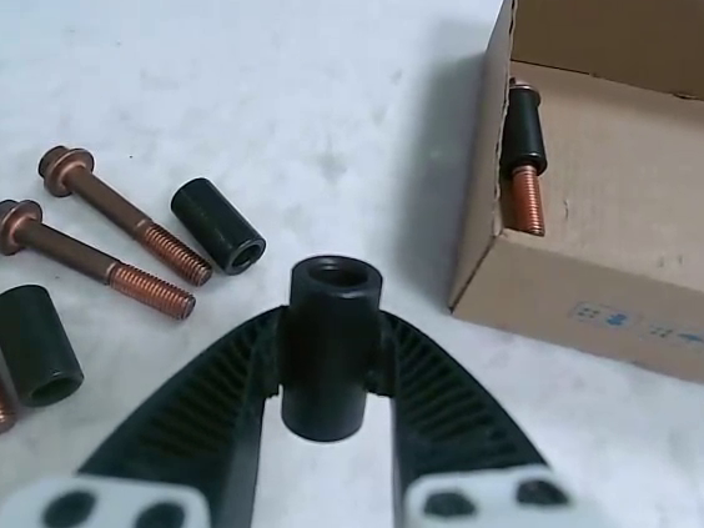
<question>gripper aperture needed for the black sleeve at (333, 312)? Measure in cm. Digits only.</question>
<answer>2.4</answer>
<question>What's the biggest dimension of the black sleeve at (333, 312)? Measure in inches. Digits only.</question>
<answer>1.6</answer>
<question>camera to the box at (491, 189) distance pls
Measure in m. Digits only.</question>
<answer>0.158</answer>
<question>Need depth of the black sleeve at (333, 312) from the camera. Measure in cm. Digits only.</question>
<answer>11.1</answer>
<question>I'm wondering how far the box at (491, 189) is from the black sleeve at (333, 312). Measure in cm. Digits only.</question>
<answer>7.0</answer>
